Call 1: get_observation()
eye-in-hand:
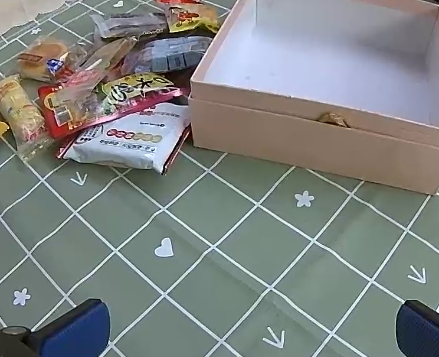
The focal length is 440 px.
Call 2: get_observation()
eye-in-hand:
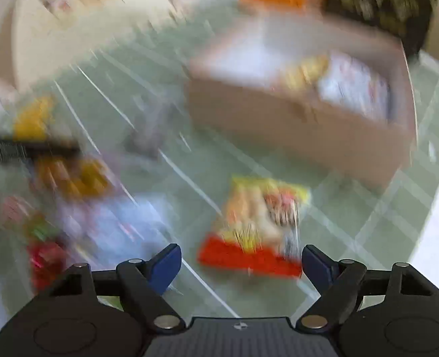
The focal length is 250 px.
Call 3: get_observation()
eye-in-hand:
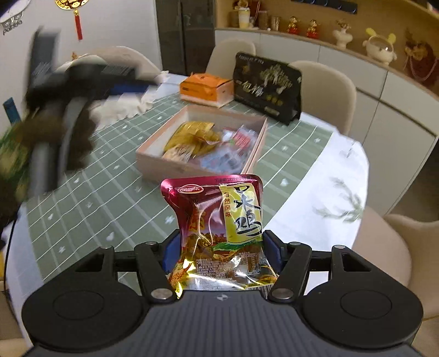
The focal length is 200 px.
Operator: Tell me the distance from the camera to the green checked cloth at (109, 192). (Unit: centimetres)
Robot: ~37.1 centimetres
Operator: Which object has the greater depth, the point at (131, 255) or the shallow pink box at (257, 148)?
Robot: The shallow pink box at (257, 148)
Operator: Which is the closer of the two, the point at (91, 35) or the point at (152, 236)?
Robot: The point at (152, 236)
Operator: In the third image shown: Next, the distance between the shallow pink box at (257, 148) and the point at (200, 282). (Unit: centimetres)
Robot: ~30.0 centimetres
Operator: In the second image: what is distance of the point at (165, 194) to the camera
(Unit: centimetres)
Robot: ~21.1 centimetres
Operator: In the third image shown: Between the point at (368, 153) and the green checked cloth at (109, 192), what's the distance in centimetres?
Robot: ~134.2 centimetres
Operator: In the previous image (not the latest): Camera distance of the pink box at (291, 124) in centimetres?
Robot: ~19.5 centimetres
